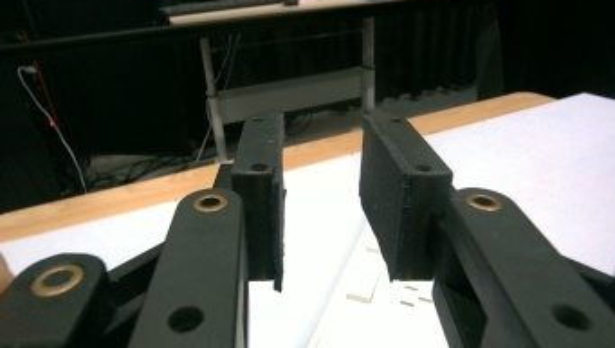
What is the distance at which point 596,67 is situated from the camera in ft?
3.382

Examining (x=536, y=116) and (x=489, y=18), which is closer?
(x=536, y=116)

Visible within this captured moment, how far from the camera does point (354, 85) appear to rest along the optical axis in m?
2.090

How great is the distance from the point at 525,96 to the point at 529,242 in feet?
2.305

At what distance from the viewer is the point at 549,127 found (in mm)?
503

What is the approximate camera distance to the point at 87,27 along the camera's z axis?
175.7 cm

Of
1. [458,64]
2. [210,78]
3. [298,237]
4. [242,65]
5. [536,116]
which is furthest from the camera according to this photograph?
[458,64]

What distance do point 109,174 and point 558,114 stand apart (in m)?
1.927

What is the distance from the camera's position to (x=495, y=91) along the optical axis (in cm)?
143.3

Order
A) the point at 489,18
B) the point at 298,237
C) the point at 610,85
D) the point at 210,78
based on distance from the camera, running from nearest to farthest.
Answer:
1. the point at 298,237
2. the point at 610,85
3. the point at 489,18
4. the point at 210,78

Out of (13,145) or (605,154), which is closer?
(605,154)

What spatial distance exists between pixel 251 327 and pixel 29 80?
1.994 meters

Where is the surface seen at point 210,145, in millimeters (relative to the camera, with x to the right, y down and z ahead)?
(-509, -151, 2022)

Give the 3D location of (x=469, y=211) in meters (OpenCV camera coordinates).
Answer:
(0.029, 0.007, 0.072)

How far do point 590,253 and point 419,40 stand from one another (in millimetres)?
2595

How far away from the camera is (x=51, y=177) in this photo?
1.394 m

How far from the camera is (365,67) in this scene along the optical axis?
199.9 centimetres

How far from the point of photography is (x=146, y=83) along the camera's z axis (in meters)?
1.853

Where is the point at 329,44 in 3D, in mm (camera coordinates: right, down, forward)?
(123, -752, 2245)

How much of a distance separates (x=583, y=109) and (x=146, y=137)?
1.870 m

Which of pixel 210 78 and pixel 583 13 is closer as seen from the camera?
pixel 583 13

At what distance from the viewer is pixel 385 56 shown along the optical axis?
2.617m

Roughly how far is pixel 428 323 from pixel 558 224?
18.2 centimetres
